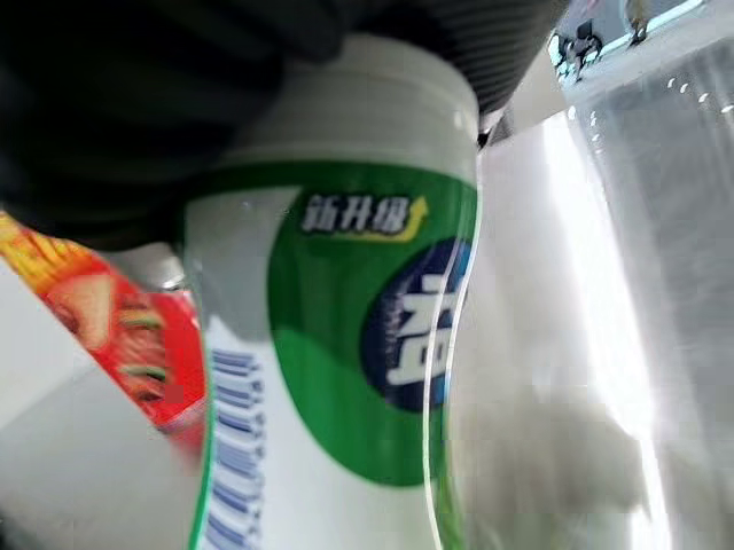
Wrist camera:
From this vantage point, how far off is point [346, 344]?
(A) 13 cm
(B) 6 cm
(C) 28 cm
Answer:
B
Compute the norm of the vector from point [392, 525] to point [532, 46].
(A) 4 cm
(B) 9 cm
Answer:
B
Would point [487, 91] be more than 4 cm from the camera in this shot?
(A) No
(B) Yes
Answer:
B
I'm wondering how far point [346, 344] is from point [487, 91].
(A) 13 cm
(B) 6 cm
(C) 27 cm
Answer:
B
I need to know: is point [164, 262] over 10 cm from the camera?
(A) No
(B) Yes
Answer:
A
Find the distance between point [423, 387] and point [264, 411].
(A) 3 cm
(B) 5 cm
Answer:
A
